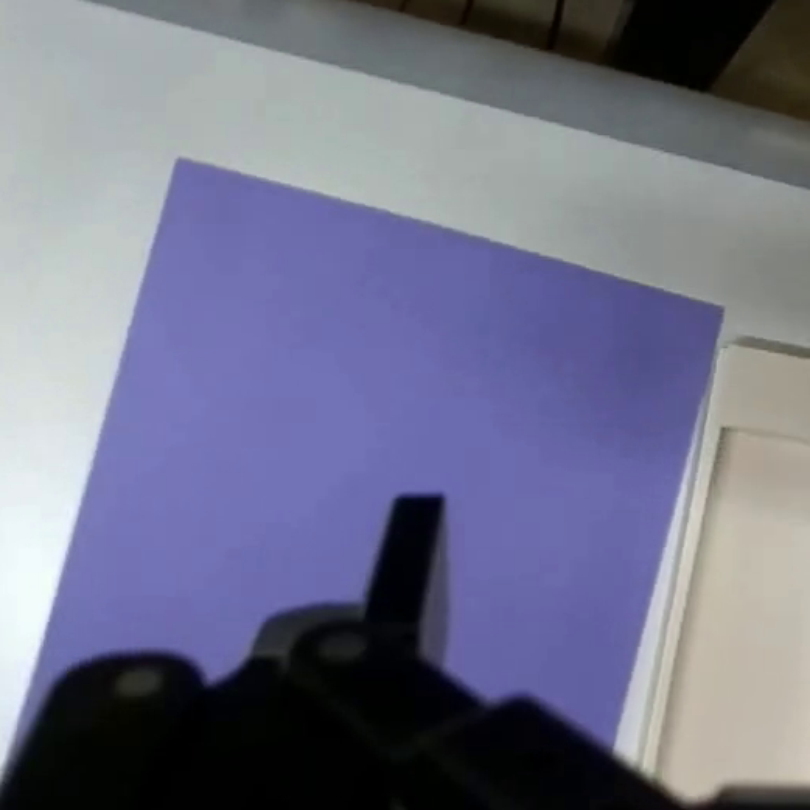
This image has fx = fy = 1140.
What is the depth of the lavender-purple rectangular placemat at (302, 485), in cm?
51.0
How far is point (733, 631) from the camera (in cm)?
52.3
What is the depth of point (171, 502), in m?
0.506
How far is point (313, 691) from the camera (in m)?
0.109
